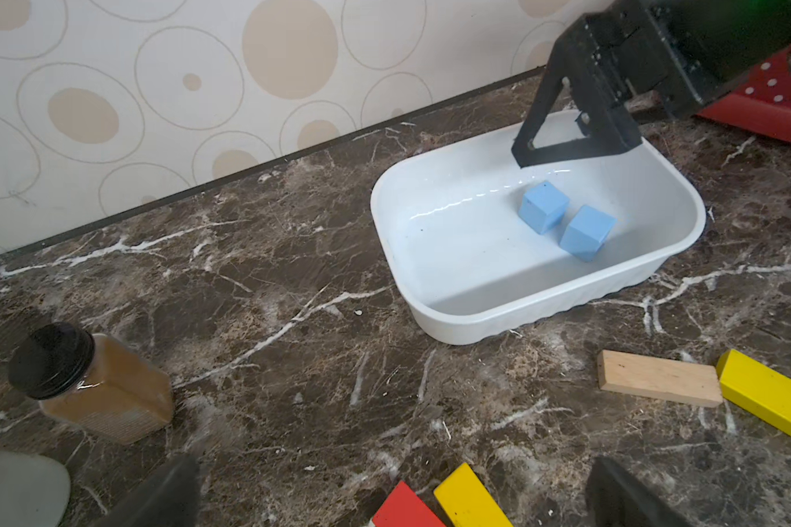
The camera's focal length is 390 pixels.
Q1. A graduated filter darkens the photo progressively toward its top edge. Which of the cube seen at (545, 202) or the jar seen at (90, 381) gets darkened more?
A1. The cube.

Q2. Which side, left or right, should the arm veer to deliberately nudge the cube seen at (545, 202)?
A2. Right.

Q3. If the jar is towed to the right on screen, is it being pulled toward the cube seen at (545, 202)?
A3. Yes.

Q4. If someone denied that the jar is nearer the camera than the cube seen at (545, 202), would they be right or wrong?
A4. Wrong.

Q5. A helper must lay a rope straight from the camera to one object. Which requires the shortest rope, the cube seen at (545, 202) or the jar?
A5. The jar.

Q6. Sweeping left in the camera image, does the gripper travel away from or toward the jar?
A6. Toward.

